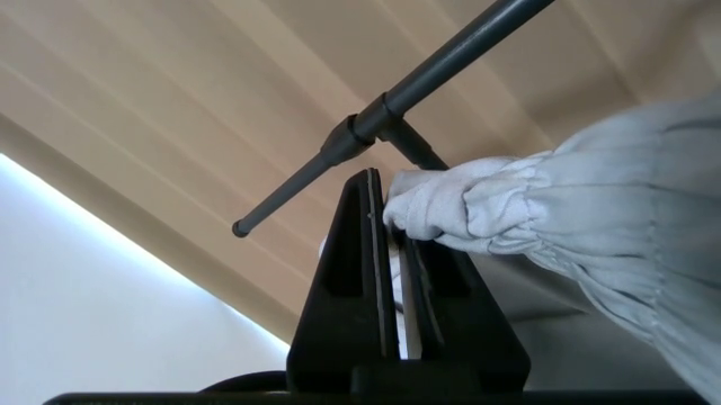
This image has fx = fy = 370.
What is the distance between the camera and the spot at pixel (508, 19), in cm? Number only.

22.8

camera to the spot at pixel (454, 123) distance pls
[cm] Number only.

50.1

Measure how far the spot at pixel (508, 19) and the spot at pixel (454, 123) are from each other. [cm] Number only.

27.5

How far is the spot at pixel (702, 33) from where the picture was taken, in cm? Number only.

36.3

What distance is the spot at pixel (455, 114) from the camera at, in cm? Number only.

49.1

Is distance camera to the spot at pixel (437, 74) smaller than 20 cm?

No

